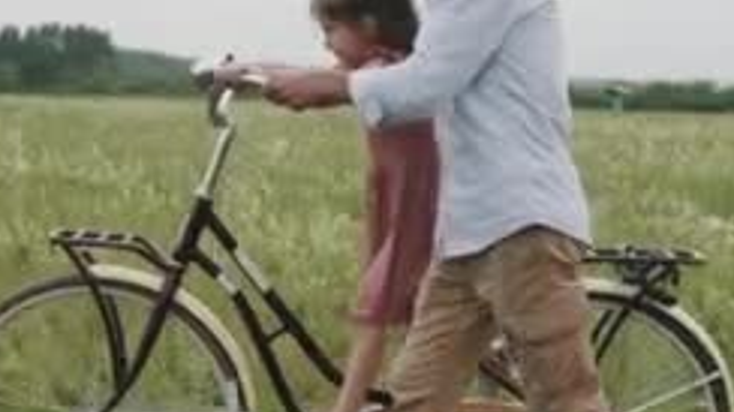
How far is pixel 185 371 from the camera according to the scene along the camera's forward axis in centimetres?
624

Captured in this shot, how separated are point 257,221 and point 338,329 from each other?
151 inches

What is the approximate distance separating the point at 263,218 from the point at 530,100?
8218 mm

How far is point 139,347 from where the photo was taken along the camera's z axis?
20.3ft

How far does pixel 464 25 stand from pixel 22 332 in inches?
83.1

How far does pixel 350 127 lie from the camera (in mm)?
29364

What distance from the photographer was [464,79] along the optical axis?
523 cm

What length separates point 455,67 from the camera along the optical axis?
17.1 ft

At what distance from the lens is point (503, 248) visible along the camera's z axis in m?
5.41

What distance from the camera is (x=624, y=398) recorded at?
6.51 metres

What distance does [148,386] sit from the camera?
633 cm

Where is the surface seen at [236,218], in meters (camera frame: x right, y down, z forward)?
(-1.01, 0.09, 13.69)

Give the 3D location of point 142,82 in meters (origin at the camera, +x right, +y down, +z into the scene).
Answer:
(-8.82, -4.85, 69.96)

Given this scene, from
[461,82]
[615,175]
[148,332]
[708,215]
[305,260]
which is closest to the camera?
[461,82]

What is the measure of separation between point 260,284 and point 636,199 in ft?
35.2

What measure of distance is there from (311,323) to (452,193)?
4.33 meters

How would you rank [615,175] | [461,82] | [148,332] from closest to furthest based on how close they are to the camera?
[461,82] → [148,332] → [615,175]

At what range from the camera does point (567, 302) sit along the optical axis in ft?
17.9

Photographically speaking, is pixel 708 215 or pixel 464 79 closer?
pixel 464 79

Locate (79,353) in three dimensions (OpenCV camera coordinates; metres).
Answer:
(-1.03, 0.53, 6.36)

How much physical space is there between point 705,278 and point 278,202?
188 inches

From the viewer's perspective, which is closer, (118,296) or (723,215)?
(118,296)

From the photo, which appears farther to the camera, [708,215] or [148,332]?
[708,215]
